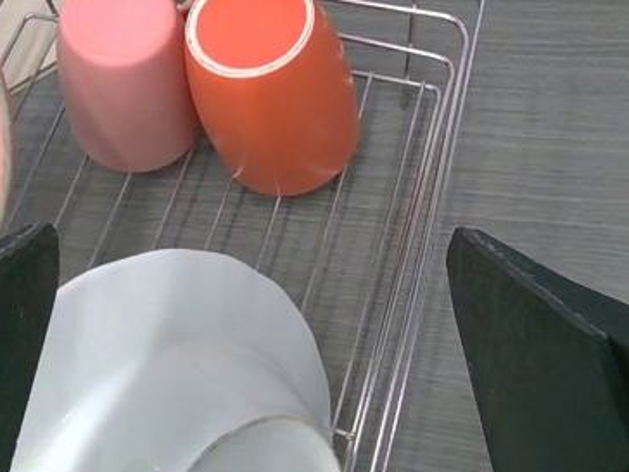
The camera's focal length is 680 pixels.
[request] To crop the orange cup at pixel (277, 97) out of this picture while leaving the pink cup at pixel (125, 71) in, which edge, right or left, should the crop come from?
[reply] right
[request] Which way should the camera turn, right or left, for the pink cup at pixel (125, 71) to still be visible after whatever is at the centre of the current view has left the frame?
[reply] left
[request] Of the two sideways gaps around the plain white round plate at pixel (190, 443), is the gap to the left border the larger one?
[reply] no
